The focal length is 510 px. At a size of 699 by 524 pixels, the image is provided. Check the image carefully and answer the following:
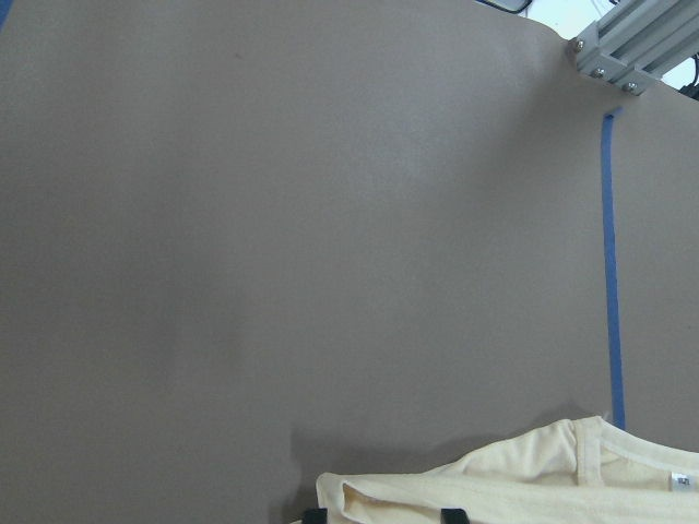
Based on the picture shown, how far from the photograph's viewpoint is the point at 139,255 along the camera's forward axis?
25.0 centimetres

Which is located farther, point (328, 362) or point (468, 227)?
point (468, 227)

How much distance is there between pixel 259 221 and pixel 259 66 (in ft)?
0.32

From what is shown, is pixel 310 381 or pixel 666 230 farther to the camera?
pixel 666 230

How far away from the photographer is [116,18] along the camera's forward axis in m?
0.28

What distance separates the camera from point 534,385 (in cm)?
31.1

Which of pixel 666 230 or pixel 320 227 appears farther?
pixel 666 230

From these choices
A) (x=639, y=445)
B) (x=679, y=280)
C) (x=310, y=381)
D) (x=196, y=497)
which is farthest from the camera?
(x=679, y=280)

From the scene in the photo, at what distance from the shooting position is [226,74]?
294mm

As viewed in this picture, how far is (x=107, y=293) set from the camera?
0.789ft

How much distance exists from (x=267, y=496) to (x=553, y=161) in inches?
11.49

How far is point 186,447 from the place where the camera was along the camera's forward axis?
0.23m

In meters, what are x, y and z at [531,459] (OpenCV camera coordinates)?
(0.105, 0.112, 0.293)

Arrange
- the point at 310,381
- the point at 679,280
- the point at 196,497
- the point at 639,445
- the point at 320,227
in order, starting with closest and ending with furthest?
the point at 196,497, the point at 310,381, the point at 320,227, the point at 639,445, the point at 679,280

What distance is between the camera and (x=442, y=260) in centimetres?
31.2

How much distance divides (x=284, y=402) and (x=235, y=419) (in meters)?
0.03

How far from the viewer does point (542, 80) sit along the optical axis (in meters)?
0.39

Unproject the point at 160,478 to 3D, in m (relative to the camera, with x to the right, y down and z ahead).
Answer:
(-0.085, 0.096, 0.228)

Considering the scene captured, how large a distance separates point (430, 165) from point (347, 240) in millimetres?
81

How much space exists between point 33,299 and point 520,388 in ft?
0.87

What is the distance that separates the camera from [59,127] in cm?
25.3

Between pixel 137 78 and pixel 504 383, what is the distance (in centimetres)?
27.1

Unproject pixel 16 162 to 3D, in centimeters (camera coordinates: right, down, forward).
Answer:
(-15.9, -4.9, 24.2)
